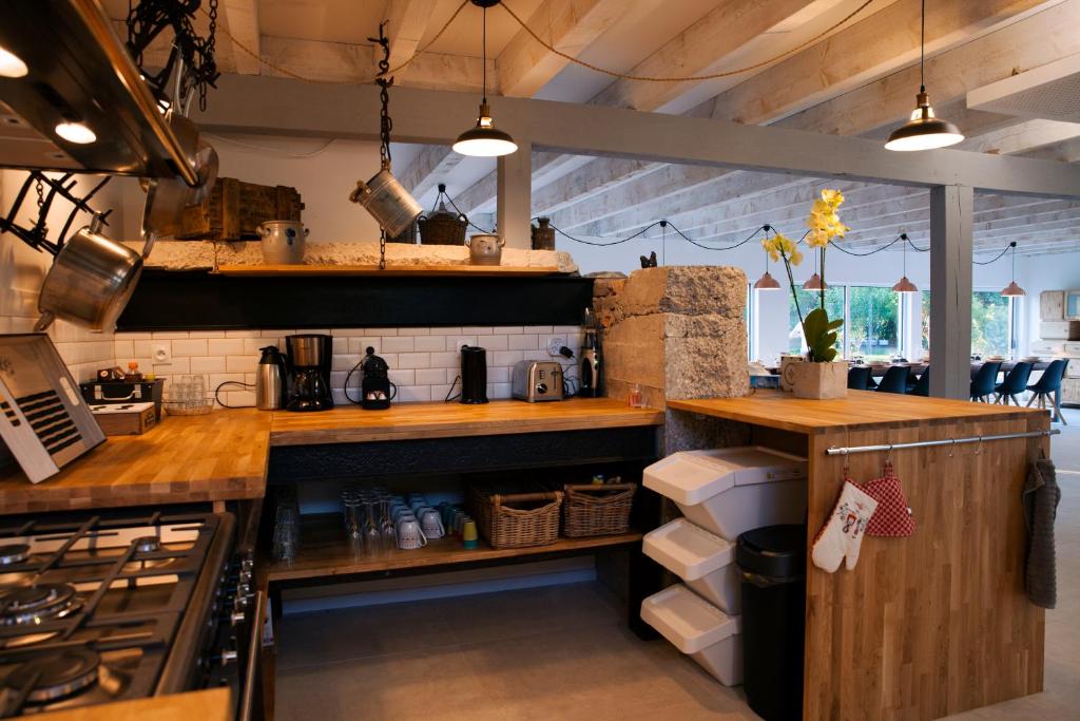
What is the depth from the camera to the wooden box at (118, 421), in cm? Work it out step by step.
Edge pixels: (95, 419), (156, 415)
Real span across the line of sight: about 20.2 cm
Span in pixels = sqrt((156 - 95)^2 + (419 - 415)^2) = 61 px
Focal length: about 730 px
Depth = focal length * real span / span in pixels = 730 * 20.2 / 61 = 241.7 cm
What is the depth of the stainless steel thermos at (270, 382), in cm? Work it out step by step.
Edge pixels: (270, 345), (270, 410)
Real span across the line of sight: about 27.3 cm
Span in pixels = 410 - 345 = 65 px
Depth = focal length * real span / span in pixels = 730 * 27.3 / 65 = 306.6 cm
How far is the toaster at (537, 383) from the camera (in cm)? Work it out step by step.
Edge pixels: (511, 381), (564, 381)
Real span across the line of sight: about 24.5 cm
Span in pixels = 564 - 511 = 53 px
Depth = focal length * real span / span in pixels = 730 * 24.5 / 53 = 337.5 cm
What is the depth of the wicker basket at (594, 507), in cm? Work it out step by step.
Edge pixels: (562, 505), (633, 505)
Real span across the line of sight: about 29.4 cm
Span in pixels = 633 - 562 = 71 px
Depth = focal length * real span / span in pixels = 730 * 29.4 / 71 = 302.3 cm
